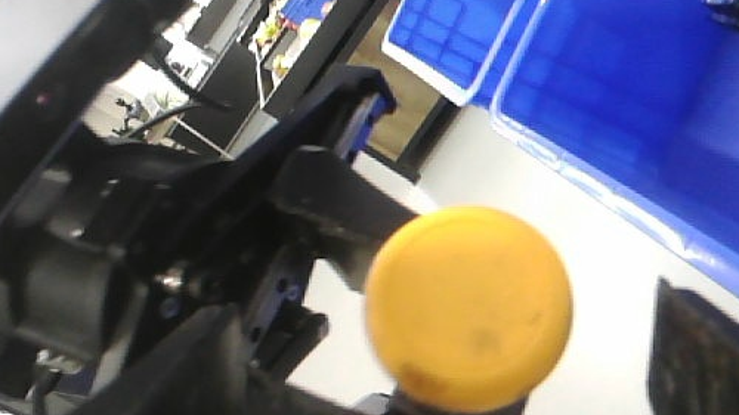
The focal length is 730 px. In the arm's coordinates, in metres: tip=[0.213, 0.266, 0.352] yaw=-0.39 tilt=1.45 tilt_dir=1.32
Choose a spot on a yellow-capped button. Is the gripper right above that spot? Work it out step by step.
Yellow-capped button: at (469, 294)
Spot straight below the gripper: (514, 388)
Error right in the image ≈ 0.000 m
Error up in the image ≈ 0.016 m
Image right, in the arm's axes = (cos(yaw), sin(yaw)) = (cos(-0.39), sin(-0.39)) = (0.925, -0.380)
Image up, in the arm's axes = (-sin(yaw), cos(yaw)) = (0.380, 0.925)
Move = error right × image right + error up × image up = 0.000 × (0.925, -0.380) + 0.016 × (0.380, 0.925) = (0.006, 0.015) m
Goal = tip + move = (0.213, 0.266) + (0.006, 0.015) = (0.219, 0.281) m
Length of the move = √(0.006² + 0.015²) = 0.016 m
Lined up (within 0.02 m)? 0.016 < 0.02, so yes
